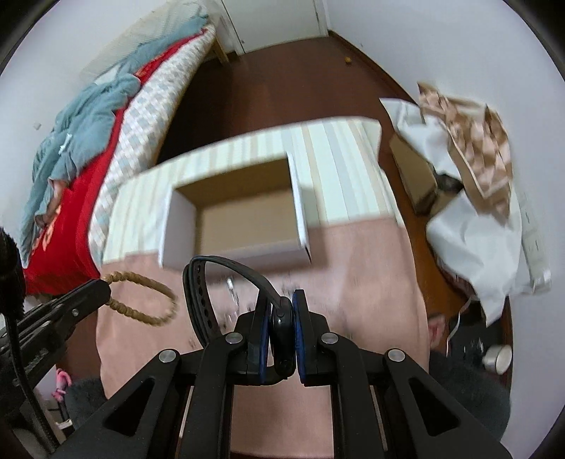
Q: How far is the spot at pixel x=318, y=151 from where the picture was taken, in metres? Roughly is fine. Number only.
A: 0.33
Q: Which is further off, the spot at pixel x=211, y=198 or the spot at pixel x=327, y=259?
A: spot at pixel x=211, y=198
Q: Estimate depth: the spot at pixel x=308, y=299. I need it in metres. Roughly is fine. Number only.
A: 0.26
Q: Judging from the image, how far is the spot at pixel x=318, y=151 from the spot at pixel x=211, y=198, in metres? Roughly is fine. Number only.
A: 0.19
Q: Find the distance between the spot at pixel x=366, y=253 and the spot at pixel x=327, y=259. I need it in metres. Roughly is fine. Number only.
A: 0.05
Q: i need the depth for the spot at pixel x=146, y=353
I need it in metres. Roughly is fine. Number only.
A: 0.28
Q: Work out how far the spot at pixel x=339, y=227 is from the camera's viewpoint. I need it in metres. Roughly is fine. Number only.
A: 0.28
Q: Where along the depth axis is the spot at pixel x=366, y=253, counting from the camera, in metres? Roughly is fine. Number only.
A: 0.26
